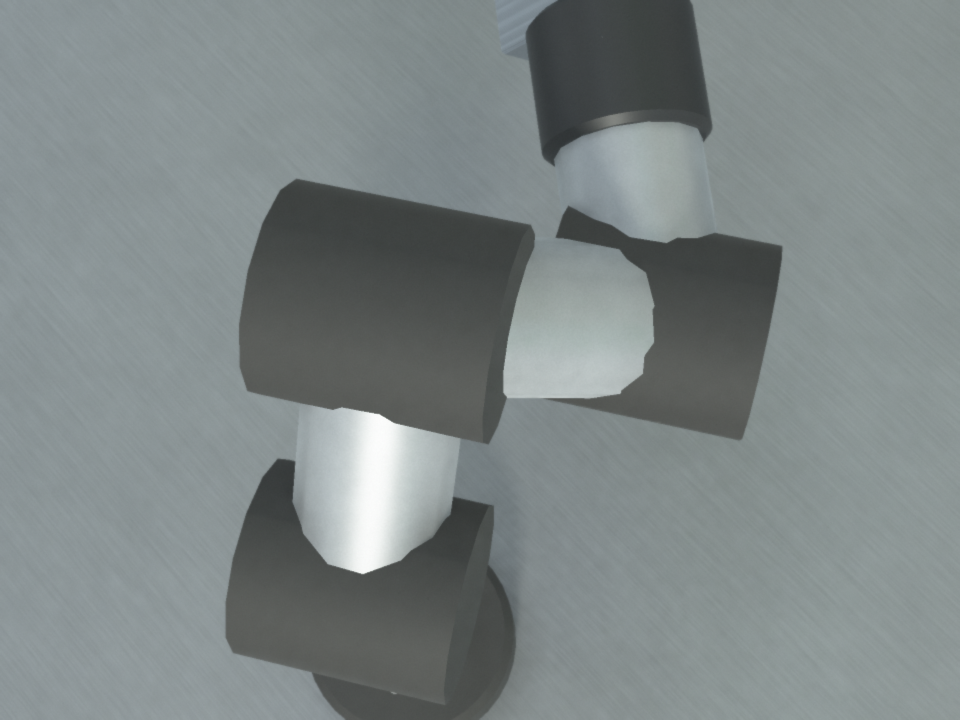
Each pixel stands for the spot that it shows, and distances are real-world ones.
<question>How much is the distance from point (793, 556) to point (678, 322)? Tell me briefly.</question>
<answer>About 9.6in, straight-line.</answer>
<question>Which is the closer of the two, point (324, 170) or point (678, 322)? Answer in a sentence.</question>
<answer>Point (678, 322) is closer to the camera.</answer>
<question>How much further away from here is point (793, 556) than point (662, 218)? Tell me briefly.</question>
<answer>Around 7.2in, I think.</answer>
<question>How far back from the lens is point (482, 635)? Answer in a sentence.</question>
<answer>It's roughly 26.5in from the lens.</answer>
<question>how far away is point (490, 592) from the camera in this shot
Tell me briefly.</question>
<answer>26.7in from the camera.</answer>
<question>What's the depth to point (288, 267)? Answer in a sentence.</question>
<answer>I'd estimate 17.9in.</answer>
